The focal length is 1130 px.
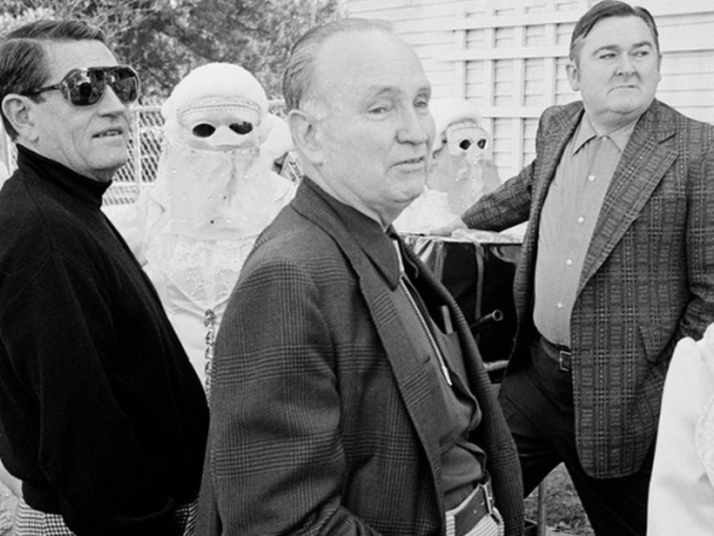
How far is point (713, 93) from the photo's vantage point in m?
9.44

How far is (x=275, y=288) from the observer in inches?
82.6

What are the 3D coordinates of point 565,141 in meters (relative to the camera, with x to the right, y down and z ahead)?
(0.72, -0.44, 3.92)

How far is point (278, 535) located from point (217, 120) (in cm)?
326

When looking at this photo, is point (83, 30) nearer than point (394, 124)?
No

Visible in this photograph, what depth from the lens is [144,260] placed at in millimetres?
4867

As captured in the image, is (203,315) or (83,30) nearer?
(83,30)

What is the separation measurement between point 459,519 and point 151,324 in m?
0.89

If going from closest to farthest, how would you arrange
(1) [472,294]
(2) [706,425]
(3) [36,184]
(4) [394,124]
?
1. (2) [706,425]
2. (4) [394,124]
3. (3) [36,184]
4. (1) [472,294]

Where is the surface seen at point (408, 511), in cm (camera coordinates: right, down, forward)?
(10, 47, 216)

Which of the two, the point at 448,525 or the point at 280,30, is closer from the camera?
the point at 448,525

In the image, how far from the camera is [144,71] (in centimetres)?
3269

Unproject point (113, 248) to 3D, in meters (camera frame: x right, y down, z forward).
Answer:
(-0.59, -0.05, 2.74)

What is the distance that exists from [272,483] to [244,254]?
9.33 feet

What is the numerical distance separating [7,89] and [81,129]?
0.24 meters

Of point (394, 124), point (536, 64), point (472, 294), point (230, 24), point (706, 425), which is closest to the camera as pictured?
point (706, 425)

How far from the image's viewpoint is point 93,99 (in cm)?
287

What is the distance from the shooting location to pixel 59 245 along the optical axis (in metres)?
2.55

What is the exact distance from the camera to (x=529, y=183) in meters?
4.29

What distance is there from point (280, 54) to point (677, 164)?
34736 millimetres

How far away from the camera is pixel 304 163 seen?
2364 millimetres

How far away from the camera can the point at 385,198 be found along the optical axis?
7.49ft

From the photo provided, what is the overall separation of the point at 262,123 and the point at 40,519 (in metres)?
2.79
